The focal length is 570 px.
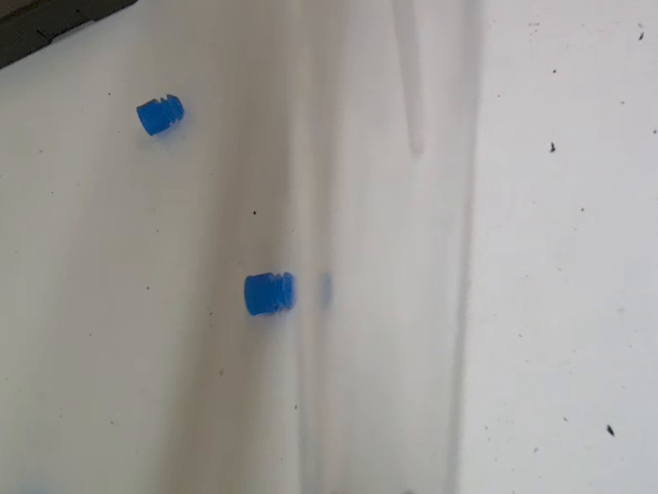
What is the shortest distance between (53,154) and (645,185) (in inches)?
12.12

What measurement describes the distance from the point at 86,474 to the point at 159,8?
0.797ft

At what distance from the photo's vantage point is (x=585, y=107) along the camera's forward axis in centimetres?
22.6

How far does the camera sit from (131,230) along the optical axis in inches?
11.64

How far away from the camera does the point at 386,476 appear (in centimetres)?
20.8

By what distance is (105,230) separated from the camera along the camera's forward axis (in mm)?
302

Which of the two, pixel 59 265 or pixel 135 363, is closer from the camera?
pixel 135 363

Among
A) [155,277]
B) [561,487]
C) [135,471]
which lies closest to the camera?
[561,487]

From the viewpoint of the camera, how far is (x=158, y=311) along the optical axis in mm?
273

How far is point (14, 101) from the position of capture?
1.215 ft

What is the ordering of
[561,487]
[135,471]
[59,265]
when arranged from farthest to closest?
[59,265] > [135,471] > [561,487]

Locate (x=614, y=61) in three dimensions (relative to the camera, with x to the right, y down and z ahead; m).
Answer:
(0.121, -0.073, 0.228)

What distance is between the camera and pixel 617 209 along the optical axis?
0.21 meters

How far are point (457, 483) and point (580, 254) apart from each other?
89 mm

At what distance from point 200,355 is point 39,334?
93 millimetres

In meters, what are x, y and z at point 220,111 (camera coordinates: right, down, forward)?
(-0.056, -0.067, 0.301)

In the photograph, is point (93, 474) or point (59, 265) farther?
point (59, 265)

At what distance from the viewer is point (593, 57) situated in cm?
23.1

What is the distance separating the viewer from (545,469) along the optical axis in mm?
192

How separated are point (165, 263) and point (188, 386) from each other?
0.06 meters

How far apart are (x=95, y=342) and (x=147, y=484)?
0.227ft

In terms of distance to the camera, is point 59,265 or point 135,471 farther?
point 59,265

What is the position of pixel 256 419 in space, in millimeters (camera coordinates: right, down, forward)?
(-27, 63, 237)
